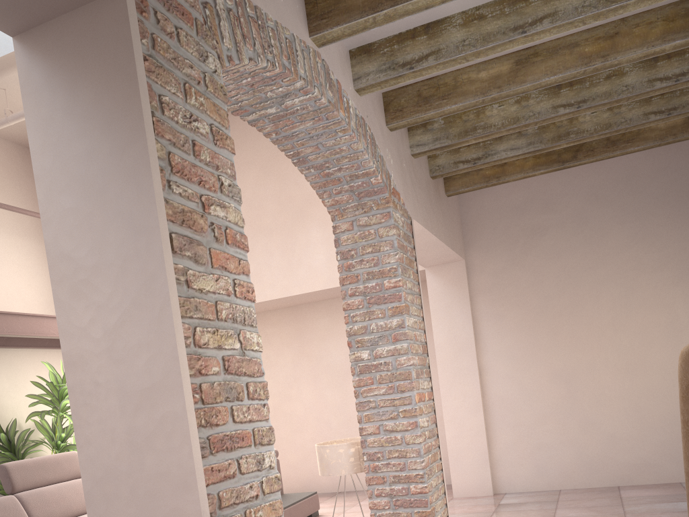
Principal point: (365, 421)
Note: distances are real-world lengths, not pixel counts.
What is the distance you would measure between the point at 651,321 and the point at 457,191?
201cm

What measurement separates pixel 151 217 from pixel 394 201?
236cm

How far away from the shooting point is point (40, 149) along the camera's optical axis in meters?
1.66

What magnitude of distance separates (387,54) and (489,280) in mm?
2900

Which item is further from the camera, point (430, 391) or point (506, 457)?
point (506, 457)

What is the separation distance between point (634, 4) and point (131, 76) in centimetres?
235

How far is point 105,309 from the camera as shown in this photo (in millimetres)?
1635

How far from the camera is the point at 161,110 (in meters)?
1.62

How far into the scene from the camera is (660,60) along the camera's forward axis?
11.8 ft

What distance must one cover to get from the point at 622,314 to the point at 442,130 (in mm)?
2395

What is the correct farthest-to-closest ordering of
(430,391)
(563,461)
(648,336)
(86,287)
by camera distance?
(563,461), (648,336), (430,391), (86,287)

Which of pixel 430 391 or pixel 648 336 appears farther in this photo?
pixel 648 336

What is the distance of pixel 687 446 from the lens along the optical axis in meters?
1.83

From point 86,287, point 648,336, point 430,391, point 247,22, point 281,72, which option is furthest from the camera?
point 648,336

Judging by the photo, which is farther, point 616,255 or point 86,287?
point 616,255

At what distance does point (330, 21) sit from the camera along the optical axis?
2600 millimetres

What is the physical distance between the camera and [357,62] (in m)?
3.12

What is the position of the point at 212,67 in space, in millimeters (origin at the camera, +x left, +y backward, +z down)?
(472, -1881, -1091)

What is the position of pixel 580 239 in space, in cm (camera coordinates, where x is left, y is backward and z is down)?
(-191, -541, -161)

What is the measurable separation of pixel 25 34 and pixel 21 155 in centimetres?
599

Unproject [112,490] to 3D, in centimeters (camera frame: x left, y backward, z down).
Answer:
(70, -169, 19)

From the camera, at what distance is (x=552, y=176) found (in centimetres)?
544

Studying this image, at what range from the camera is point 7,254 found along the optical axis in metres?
6.32
